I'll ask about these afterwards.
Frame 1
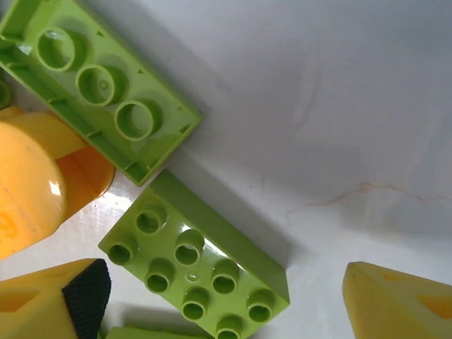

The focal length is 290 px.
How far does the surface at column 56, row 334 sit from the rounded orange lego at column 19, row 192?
Looks like 4.0 centimetres.
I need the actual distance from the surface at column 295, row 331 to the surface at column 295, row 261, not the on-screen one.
It's about 3.6 centimetres.
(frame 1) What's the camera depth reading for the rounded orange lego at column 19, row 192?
I'd say 8.1 centimetres.
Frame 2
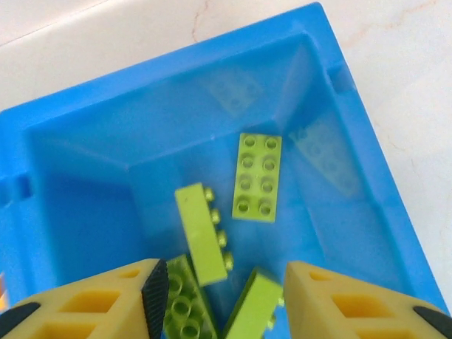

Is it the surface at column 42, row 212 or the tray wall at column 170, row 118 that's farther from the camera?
That's the tray wall at column 170, row 118.
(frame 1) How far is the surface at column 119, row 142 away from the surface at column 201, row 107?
I'd say 3.1 centimetres.
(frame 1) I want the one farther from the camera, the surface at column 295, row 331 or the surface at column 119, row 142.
The surface at column 295, row 331, it's more distant.
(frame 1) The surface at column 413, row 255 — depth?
I'd estimate 11.0 centimetres.
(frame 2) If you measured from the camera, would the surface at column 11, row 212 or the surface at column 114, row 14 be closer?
It's the surface at column 11, row 212.
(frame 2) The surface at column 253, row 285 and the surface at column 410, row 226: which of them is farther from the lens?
That would be the surface at column 253, row 285.
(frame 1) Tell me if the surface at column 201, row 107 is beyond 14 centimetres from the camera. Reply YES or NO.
NO
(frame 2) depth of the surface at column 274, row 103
The camera is 19.0 centimetres from the surface at column 274, row 103.
